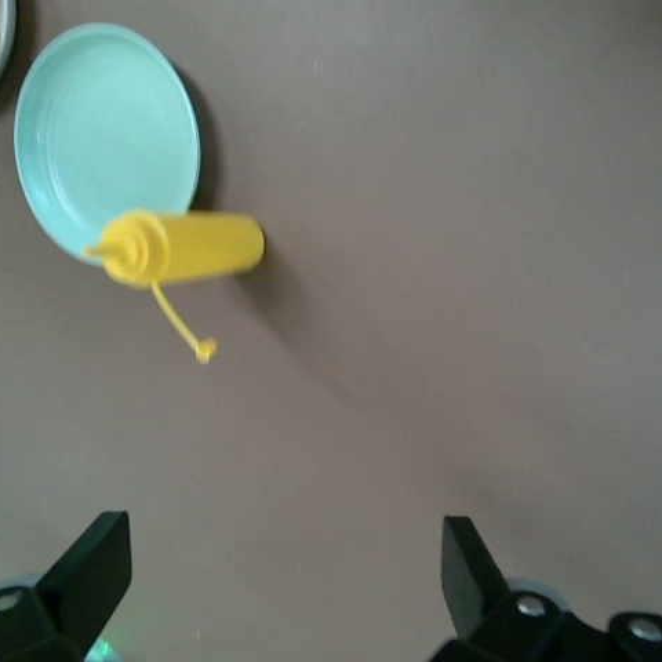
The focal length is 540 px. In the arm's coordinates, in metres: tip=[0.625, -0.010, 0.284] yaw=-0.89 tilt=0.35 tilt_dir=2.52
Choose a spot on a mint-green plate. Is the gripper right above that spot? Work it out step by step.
Mint-green plate: pixel (106, 138)
Where the gripper would land: (428, 338)
Offset right in the image ≈ -0.294 m
Offset up in the image ≈ 0.167 m
Image right, in the arm's axes = (cos(yaw), sin(yaw)) = (cos(-0.89), sin(-0.89)) = (0.629, -0.777)
Image up, in the arm's axes = (-sin(yaw), cos(yaw)) = (0.777, 0.629)
Move = offset right × image right + offset up × image up = -0.294 × (0.629, -0.777) + 0.167 × (0.777, 0.629) = (-0.055, 0.333) m
Goal = tip + move = (0.625, -0.010) + (-0.055, 0.333) = (0.570, 0.323) m
Distance to move = √((-0.055)² + 0.333²) = 0.338 m
Lined up (within 0.02 m)? 0.338 ≥ 0.02, so no
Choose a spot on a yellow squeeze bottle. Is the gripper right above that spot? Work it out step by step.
Yellow squeeze bottle: pixel (146, 248)
Where the gripper would land: (428, 338)
Offset right in the image ≈ -0.149 m
Offset up in the image ≈ 0.076 m
Image right, in the arm's axes = (cos(yaw), sin(yaw)) = (cos(-0.89), sin(-0.89)) = (0.629, -0.777)
Image up, in the arm's axes = (-sin(yaw), cos(yaw)) = (0.777, 0.629)
Move = offset right × image right + offset up × image up = -0.149 × (0.629, -0.777) + 0.076 × (0.777, 0.629) = (-0.035, 0.164) m
Goal = tip + move = (0.625, -0.010) + (-0.035, 0.164) = (0.590, 0.154) m
Distance to move = √((-0.035)² + 0.164²) = 0.168 m
Lined up (within 0.02 m)? 0.168 ≥ 0.02, so no
